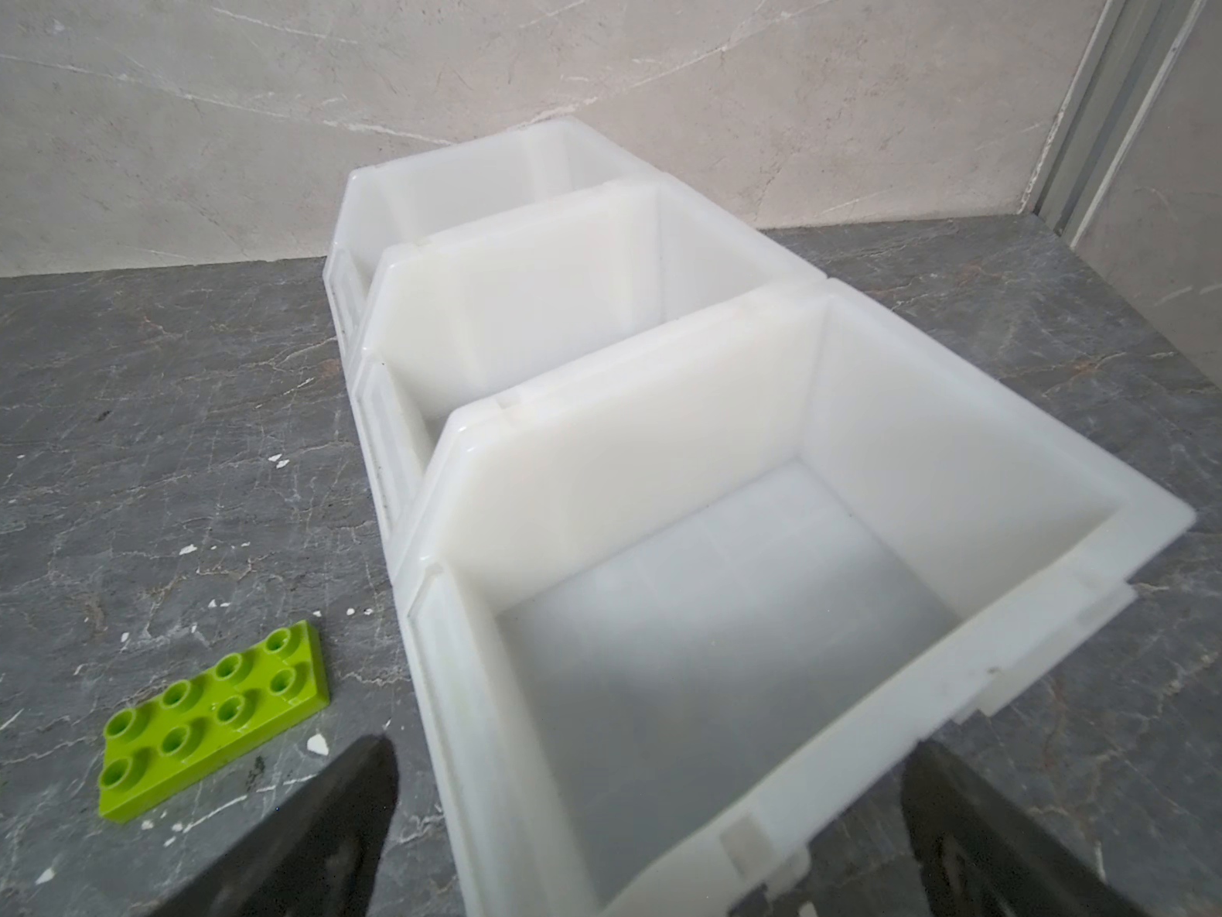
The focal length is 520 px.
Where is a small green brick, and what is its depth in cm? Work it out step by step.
Position in the image: (169, 740)
Edge pixels: (184, 679), (229, 761)
Span in pixels = sqrt((229 - 184)^2 + (761 - 679)^2) = 94 px
True span ≈ 3.1 cm
Depth = focal length * true span / span in pixels = 520 * 3.1 / 94 = 17.1 cm
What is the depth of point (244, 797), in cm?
16.9
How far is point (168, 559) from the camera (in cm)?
23.0
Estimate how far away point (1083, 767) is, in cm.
15.7
